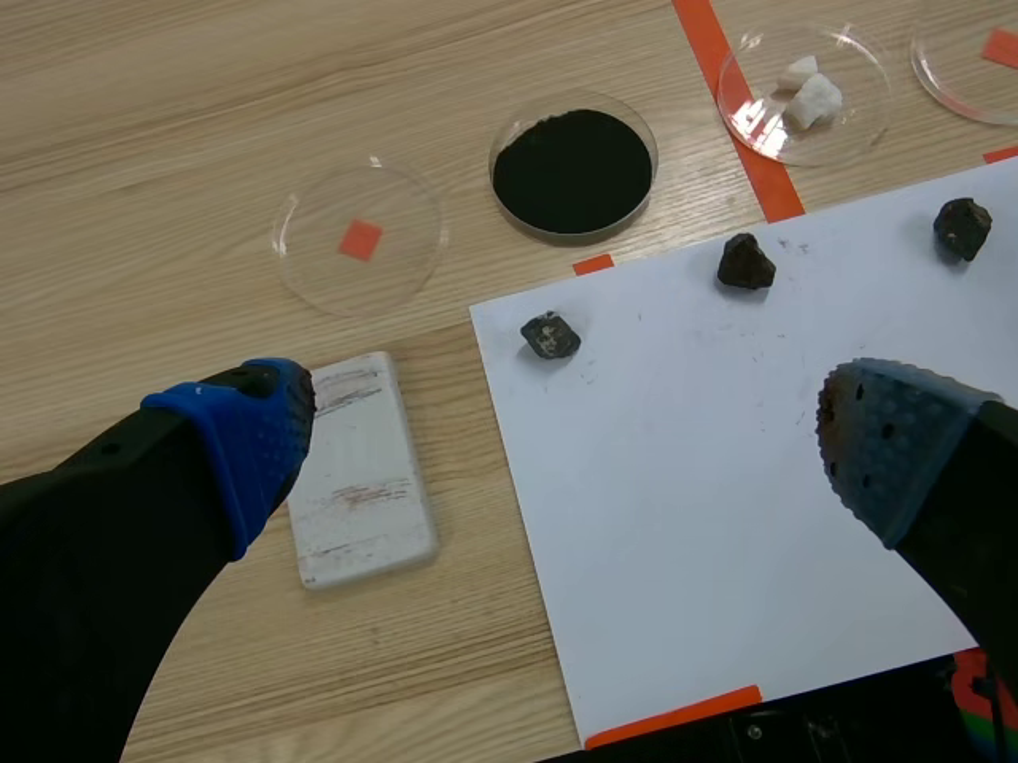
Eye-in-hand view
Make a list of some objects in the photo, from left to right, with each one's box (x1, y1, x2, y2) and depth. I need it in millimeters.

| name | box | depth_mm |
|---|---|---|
| petri dish | [272, 156, 447, 316] | 335 |
| white paper sheet | [472, 161, 1018, 739] | 276 |
| petri dish | [488, 89, 659, 246] | 347 |
| black powder | [493, 110, 652, 234] | 331 |
| dark rock | [520, 312, 581, 359] | 288 |
| petri dish | [717, 22, 891, 167] | 336 |
| dark rock | [717, 234, 776, 289] | 293 |
| white stone | [778, 56, 819, 91] | 324 |
| white stone | [784, 75, 843, 130] | 317 |
| petri dish | [911, 0, 1018, 126] | 332 |
| dark rock | [934, 199, 993, 262] | 288 |

